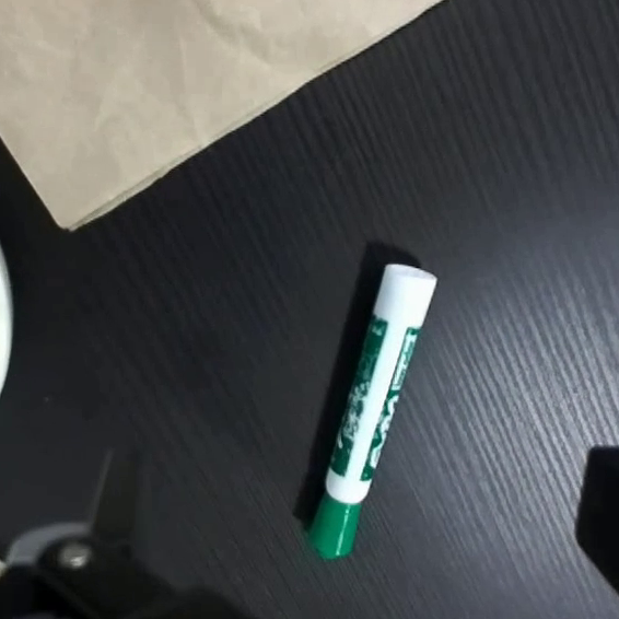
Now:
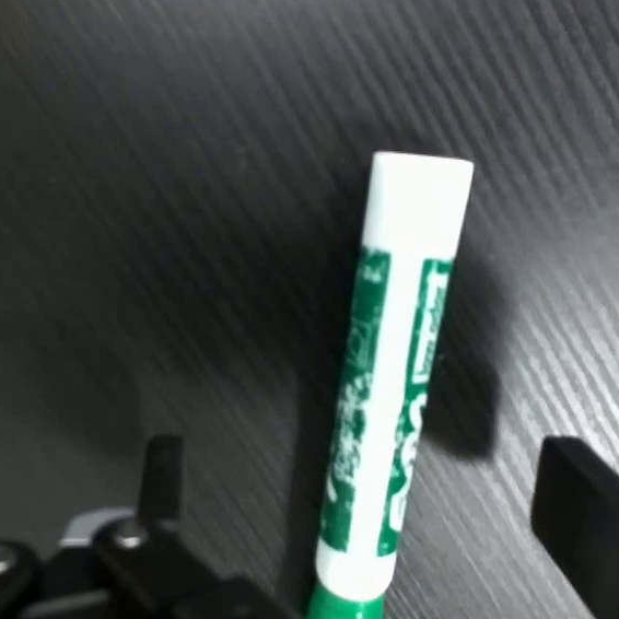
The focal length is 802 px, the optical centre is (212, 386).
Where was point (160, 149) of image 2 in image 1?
[268, 246]
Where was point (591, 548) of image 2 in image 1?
on the gripper
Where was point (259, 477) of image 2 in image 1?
[299, 428]
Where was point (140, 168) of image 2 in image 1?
[256, 255]
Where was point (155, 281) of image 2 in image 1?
[256, 316]
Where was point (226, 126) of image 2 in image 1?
[306, 238]
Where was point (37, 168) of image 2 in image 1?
[200, 250]
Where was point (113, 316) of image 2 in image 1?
[230, 332]
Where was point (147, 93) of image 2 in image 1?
[265, 217]
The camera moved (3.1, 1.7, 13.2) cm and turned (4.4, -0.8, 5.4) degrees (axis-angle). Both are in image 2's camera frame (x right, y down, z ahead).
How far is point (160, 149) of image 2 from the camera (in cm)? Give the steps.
Match in image 1: (268, 246)
Lens distortion: small
Corrected for the turn = (268, 246) rotated by (-4.4, 0.8, -5.4) degrees = (268, 303)
Shift in y = 303 - 149 = 154 px
Pixels from centre = 303 - 386 = -83 px
Depth = (focal length · move down - pixels from centre · move ahead) / shift = (802 · 1.7 - (-83) · 13.2) / 154 = (1363.4 - (-1095.6)) / 154 = 2459 / 154 = 16.0 cm
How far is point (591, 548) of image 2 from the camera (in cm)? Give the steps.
Match in image 1: it moves with the camera, so can't triangulate
Estimated depth ≈ 13.9 cm
